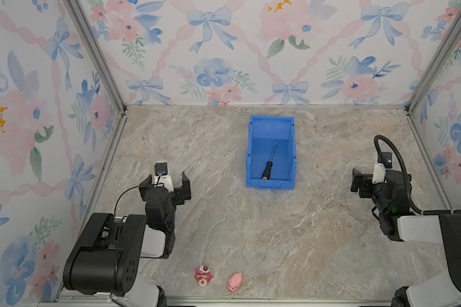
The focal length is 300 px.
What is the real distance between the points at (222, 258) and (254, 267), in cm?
9.4
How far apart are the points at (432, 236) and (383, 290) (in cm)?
31.3
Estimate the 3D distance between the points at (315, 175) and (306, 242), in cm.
23.6
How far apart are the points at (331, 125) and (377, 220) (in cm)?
39.3
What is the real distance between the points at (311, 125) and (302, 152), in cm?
14.0
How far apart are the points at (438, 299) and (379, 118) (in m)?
0.747
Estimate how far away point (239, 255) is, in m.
0.862
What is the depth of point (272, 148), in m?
1.092
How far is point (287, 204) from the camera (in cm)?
96.3
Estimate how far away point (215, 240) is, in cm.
88.9
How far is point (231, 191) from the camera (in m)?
0.989
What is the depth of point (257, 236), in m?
0.897
